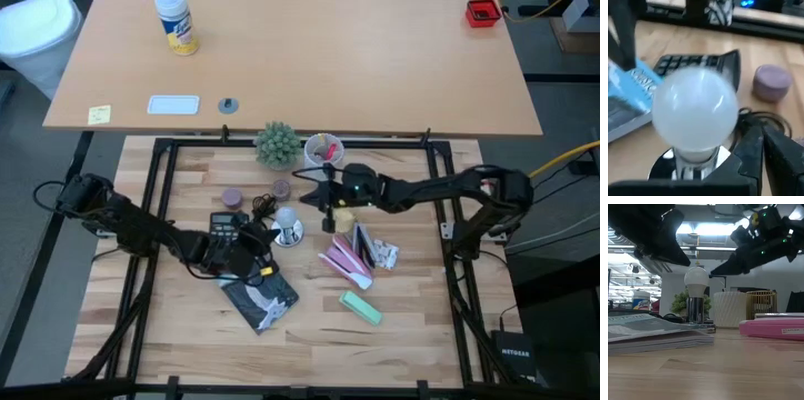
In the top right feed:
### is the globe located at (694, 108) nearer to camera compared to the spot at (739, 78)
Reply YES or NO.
YES

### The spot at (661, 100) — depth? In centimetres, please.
12.3

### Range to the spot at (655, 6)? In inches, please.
21.1

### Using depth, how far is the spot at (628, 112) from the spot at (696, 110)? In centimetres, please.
18.1

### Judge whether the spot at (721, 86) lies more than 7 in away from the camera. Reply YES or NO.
NO

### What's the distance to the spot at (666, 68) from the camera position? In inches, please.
14.0

